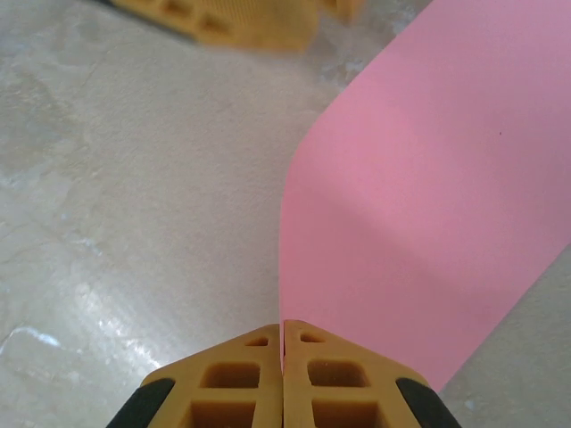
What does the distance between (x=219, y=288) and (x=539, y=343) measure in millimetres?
122

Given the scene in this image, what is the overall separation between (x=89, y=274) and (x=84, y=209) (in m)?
0.027

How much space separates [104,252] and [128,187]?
2.9 cm

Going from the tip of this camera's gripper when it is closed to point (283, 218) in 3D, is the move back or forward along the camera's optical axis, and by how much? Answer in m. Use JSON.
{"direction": "forward", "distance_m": 0.048}

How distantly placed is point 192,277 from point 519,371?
0.129 meters

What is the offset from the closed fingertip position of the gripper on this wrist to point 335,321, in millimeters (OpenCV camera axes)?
(19, 8, 40)

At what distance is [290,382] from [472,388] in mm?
102

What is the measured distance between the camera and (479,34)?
14.5 cm

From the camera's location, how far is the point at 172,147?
150 millimetres

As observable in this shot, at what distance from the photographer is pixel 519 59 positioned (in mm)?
142

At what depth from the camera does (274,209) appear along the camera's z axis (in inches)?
5.63

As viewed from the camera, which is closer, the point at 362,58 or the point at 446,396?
the point at 446,396

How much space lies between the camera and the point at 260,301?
0.138m

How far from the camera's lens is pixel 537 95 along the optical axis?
14.0 centimetres

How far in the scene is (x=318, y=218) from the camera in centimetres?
14.1

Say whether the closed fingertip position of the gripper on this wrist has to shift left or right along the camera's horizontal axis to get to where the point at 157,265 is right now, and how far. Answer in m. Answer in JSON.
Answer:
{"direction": "left", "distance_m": 0.052}

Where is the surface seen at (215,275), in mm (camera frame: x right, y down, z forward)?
(-27, 26, 141)

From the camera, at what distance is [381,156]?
0.466 ft

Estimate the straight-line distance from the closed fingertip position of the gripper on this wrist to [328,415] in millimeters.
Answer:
35

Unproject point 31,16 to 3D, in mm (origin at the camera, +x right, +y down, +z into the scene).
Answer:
(-118, -92, 163)

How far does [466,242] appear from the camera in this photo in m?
0.135

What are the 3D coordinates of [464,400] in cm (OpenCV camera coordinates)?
(6.7, 7.0, 12.8)

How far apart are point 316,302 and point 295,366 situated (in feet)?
0.226
